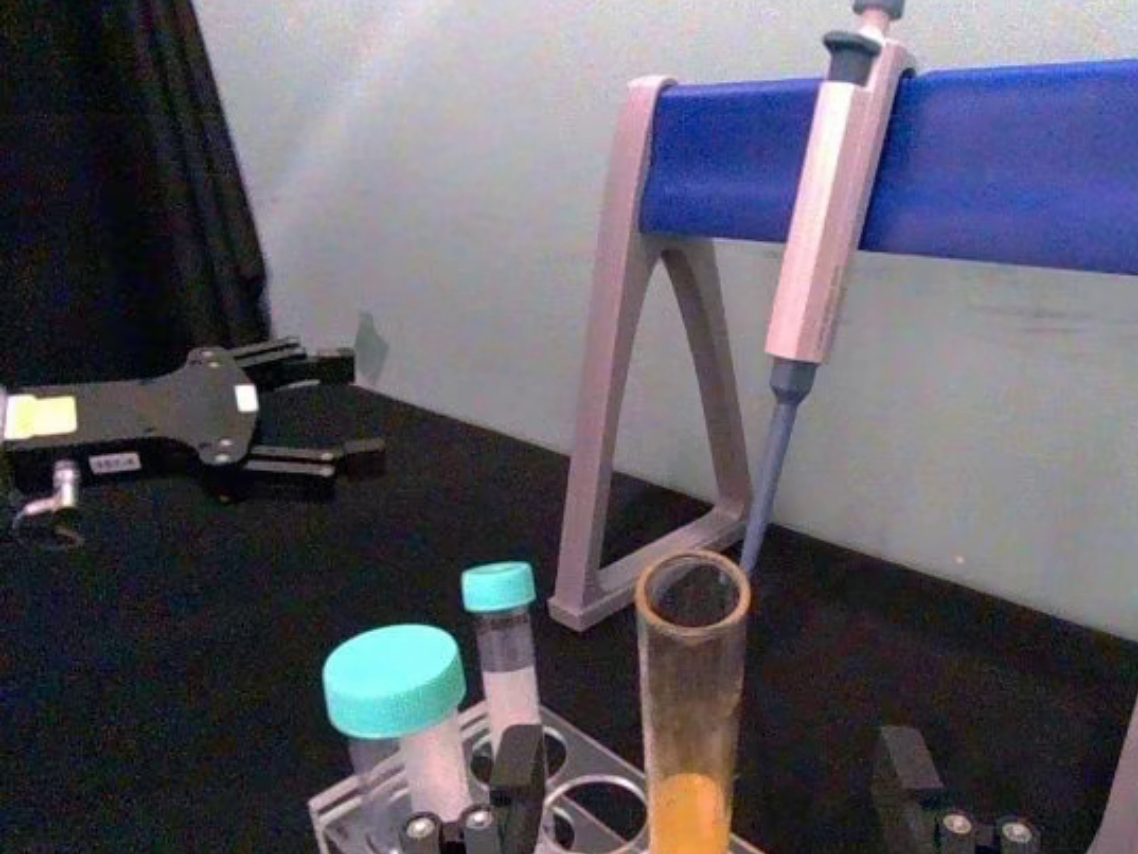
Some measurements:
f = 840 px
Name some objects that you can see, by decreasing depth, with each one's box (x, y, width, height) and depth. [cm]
pipette stand: [549, 76, 203, 555]; 44.4 cm
glass test tube: [462, 562, 78, 190]; 25.1 cm

